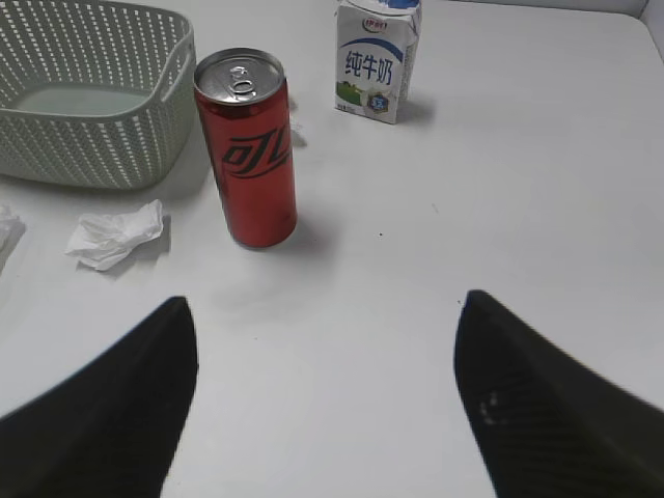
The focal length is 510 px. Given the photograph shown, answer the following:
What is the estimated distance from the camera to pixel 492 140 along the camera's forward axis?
1.572 ft

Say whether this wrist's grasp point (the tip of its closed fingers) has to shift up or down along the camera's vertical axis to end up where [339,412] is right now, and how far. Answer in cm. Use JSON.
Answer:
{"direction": "down", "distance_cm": 8.9}

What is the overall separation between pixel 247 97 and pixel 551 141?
0.313 m

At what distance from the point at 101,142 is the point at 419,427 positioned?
295 millimetres

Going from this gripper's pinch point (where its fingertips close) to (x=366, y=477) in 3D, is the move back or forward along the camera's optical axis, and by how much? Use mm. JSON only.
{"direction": "forward", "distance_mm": 176}

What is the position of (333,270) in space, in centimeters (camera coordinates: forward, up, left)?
(38.7, -3.1, 0.0)

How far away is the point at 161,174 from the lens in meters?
0.432

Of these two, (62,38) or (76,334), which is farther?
(62,38)

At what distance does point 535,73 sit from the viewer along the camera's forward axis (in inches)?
21.46

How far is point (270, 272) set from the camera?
1.267 ft

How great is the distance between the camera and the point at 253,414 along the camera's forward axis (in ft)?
1.050

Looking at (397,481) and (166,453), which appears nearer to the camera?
(166,453)

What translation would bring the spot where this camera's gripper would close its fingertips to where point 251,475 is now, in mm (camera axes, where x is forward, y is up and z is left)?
(177, -117, 47)

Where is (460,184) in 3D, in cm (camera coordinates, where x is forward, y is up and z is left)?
(44.4, 4.0, -11.0)

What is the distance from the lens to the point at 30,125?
36.2cm

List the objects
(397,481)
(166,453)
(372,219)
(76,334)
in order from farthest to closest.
1. (372,219)
2. (76,334)
3. (397,481)
4. (166,453)

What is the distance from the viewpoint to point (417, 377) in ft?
1.099

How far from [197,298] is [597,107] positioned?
16.63 inches

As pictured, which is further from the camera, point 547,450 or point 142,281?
point 142,281

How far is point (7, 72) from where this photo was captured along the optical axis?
485mm

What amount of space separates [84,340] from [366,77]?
1.041 feet

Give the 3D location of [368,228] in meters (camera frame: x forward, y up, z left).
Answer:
(0.413, 0.001, -0.028)

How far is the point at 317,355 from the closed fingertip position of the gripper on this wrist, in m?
0.232

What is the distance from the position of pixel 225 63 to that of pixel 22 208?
240mm

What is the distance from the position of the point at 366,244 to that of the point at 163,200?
0.175 m

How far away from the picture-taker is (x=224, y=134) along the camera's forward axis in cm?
30.5

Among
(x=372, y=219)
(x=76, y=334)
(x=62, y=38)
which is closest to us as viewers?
(x=76, y=334)
